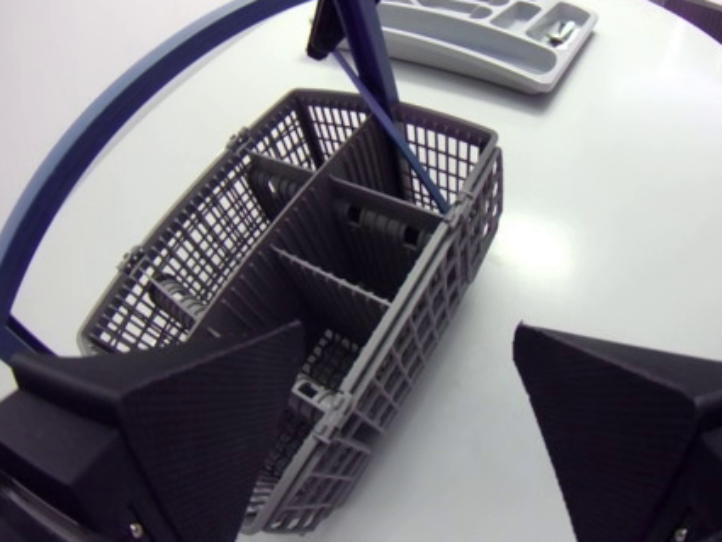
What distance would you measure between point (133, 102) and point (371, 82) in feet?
0.500

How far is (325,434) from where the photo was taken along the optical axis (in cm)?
13.8

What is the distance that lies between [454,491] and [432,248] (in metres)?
0.152

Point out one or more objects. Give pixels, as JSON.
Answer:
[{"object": "end wall", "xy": [456, 141]}]

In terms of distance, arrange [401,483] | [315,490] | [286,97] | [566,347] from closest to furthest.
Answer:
[566,347] → [315,490] → [401,483] → [286,97]

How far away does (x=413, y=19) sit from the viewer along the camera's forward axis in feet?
1.484

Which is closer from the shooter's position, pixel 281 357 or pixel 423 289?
pixel 281 357

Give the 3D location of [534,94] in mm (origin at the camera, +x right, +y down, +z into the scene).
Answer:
(193, -200, 371)

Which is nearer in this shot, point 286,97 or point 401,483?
point 401,483

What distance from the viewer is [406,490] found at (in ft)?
0.690

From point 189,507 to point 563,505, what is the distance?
22.1 centimetres

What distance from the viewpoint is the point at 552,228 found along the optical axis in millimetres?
281

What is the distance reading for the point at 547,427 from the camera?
0.291 ft

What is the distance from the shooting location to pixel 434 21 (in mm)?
434

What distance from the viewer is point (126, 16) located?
0.431 metres

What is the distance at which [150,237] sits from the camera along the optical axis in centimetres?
20.4

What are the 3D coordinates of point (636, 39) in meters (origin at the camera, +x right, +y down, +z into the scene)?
(0.432, -0.366, 0.414)
